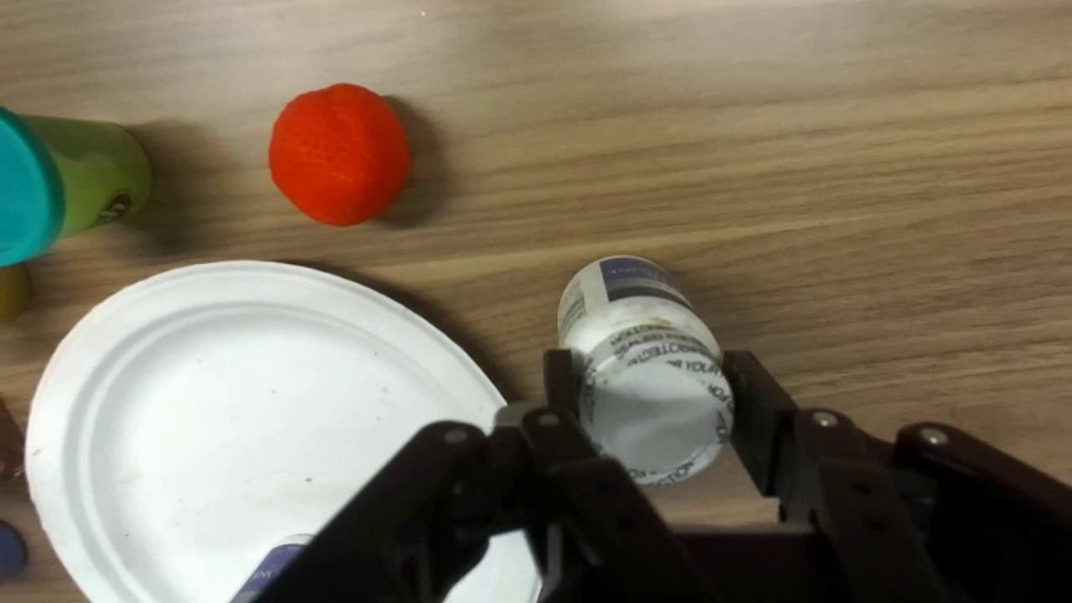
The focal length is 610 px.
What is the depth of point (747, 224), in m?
0.221
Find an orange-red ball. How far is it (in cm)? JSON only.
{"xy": [339, 155], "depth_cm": 18.4}
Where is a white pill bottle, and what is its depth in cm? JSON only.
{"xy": [632, 306], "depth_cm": 17.1}
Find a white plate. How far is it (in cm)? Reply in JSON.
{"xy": [251, 402], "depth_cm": 26.1}
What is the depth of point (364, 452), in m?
0.264
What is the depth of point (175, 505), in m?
0.279
